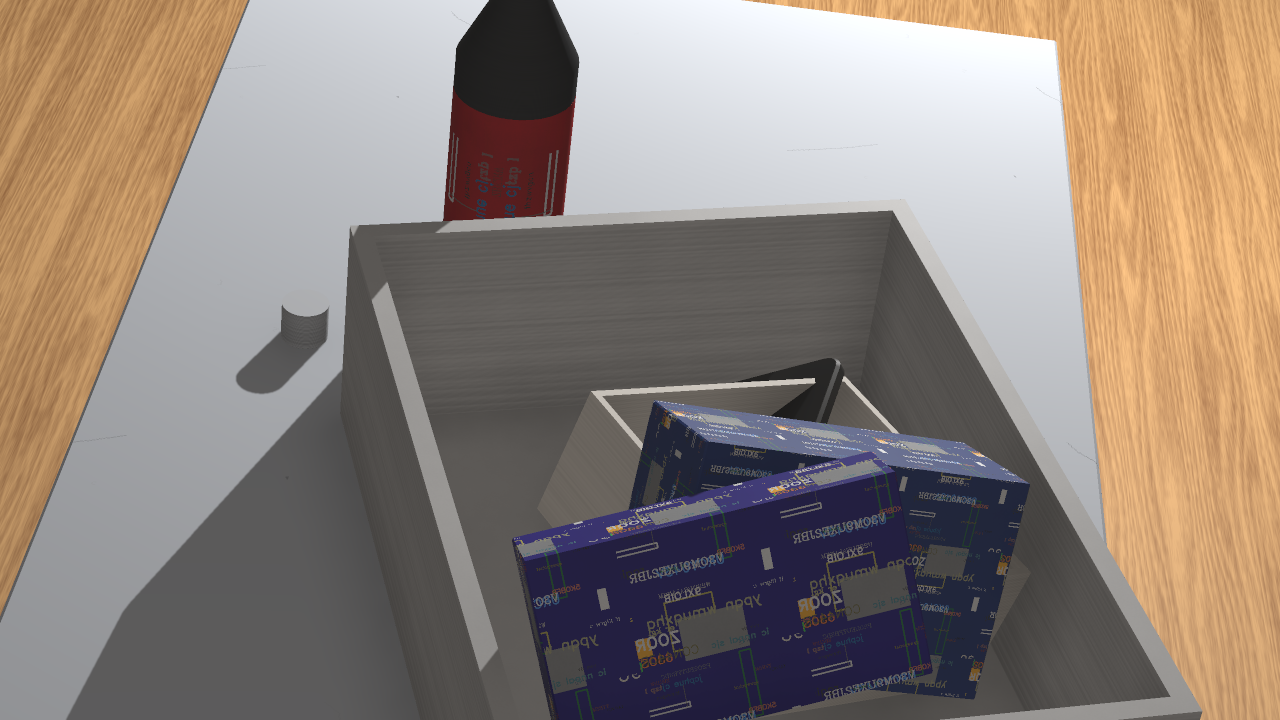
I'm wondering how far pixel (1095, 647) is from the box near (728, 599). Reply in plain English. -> Around 0.6 feet, point to point.
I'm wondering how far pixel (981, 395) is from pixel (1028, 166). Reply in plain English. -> Around 1.4 feet, point to point.
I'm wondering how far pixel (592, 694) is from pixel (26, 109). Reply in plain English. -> Around 6.2 feet, point to point.
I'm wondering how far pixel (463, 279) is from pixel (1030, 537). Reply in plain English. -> Around 1.1 feet, point to point.
